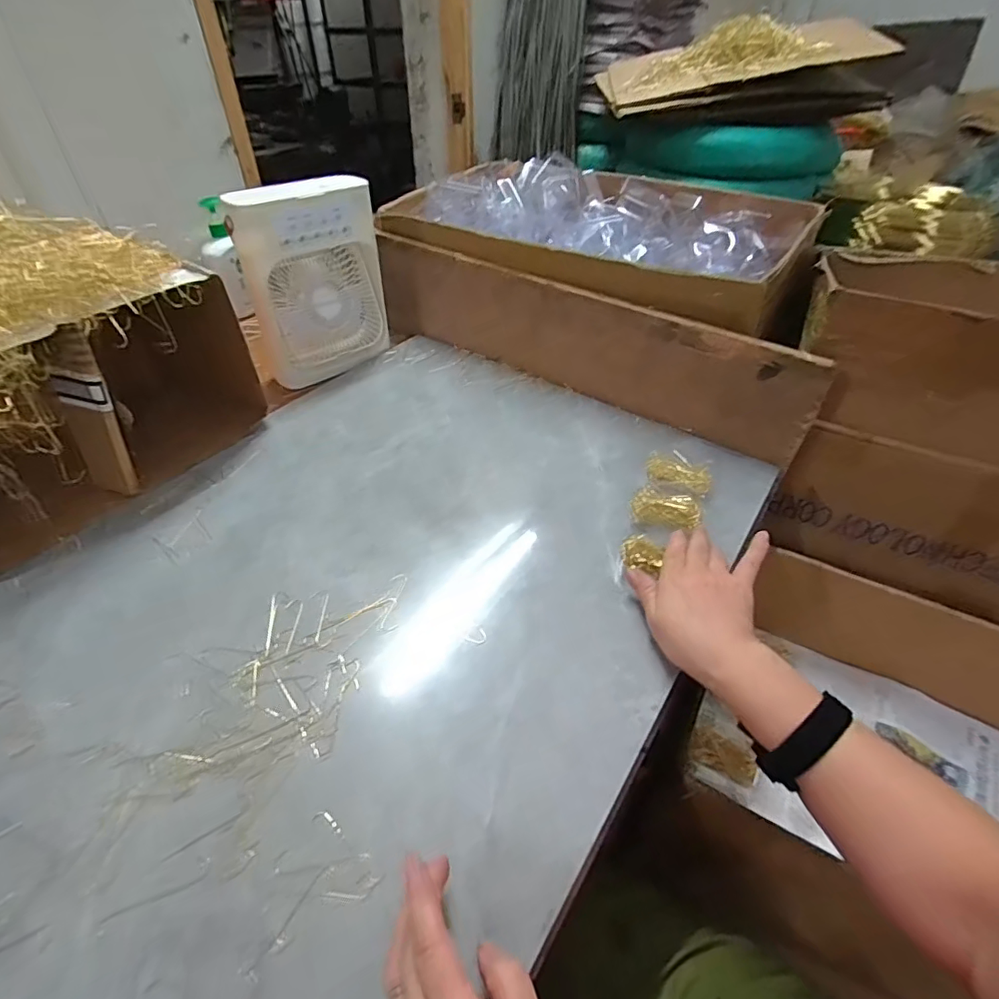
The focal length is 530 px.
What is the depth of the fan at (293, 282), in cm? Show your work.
Edge pixels: (290, 182), (328, 380)
Actual span ≈ 29.5 cm
Span in pixels = √((328 − 290)² + (380 − 182)²) = 202 px
Distance from the camera = focal length × actual span / span in pixels = 530 × 29.5 / 202 = 77.4 cm
